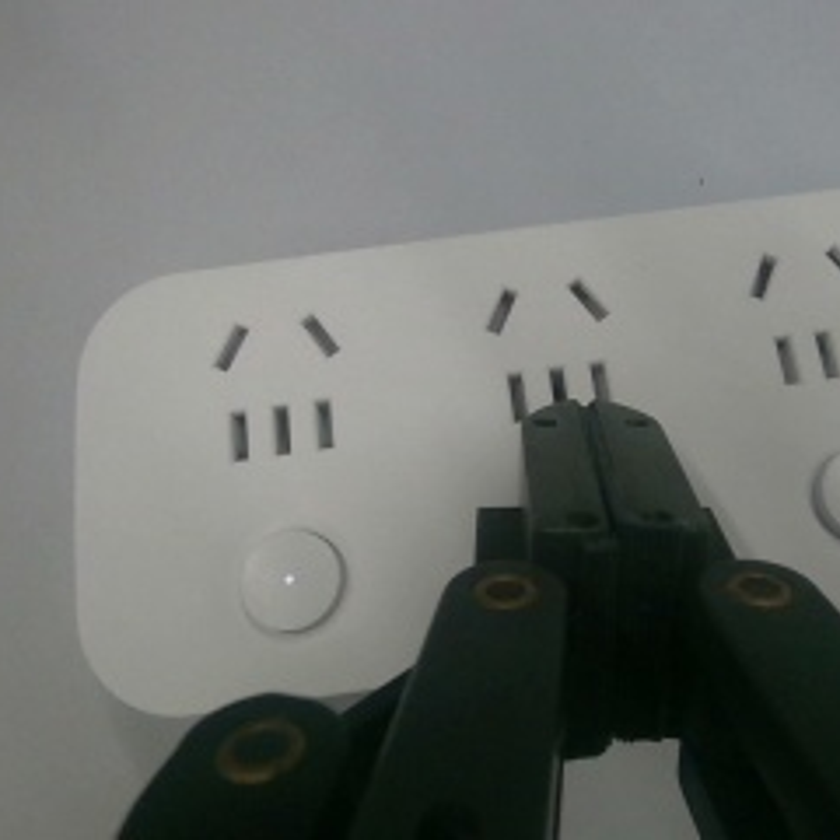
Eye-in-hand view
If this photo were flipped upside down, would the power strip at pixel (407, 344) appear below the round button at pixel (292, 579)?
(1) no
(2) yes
(2) yes
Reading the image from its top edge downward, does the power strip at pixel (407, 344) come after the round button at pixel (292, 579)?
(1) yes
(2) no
(2) no
